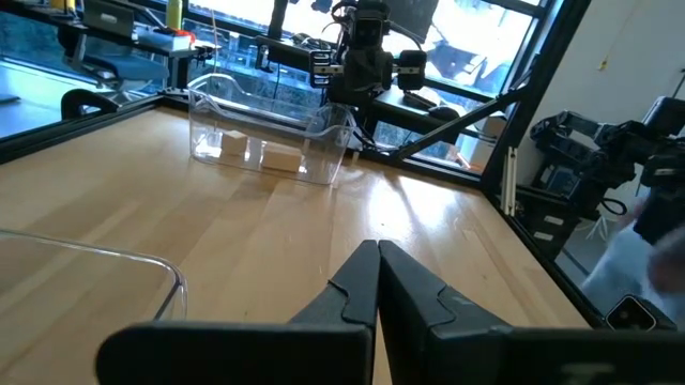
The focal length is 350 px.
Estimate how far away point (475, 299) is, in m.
0.405
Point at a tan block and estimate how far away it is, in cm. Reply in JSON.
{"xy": [282, 158], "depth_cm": 56.0}
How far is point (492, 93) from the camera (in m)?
3.533
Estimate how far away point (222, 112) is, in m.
0.522
